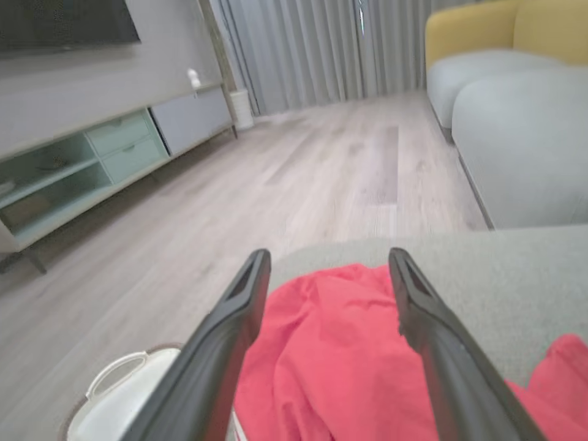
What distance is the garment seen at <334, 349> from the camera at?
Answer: Around 19.8 cm
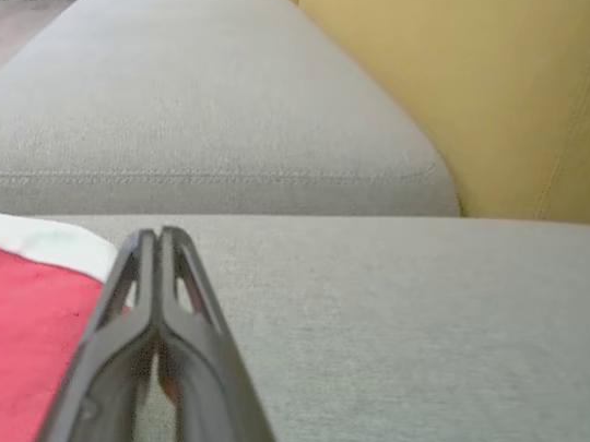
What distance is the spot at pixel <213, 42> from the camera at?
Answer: Around 77.5 cm
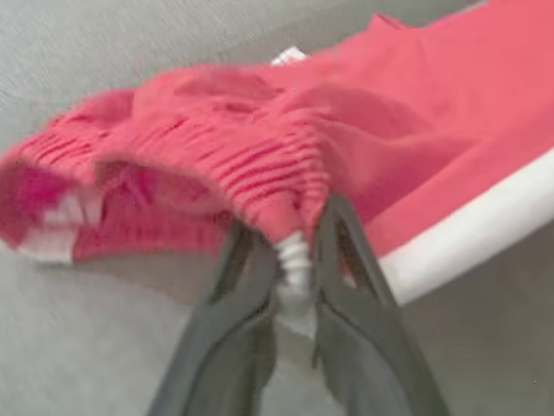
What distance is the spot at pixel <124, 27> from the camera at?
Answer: Around 41.8 cm
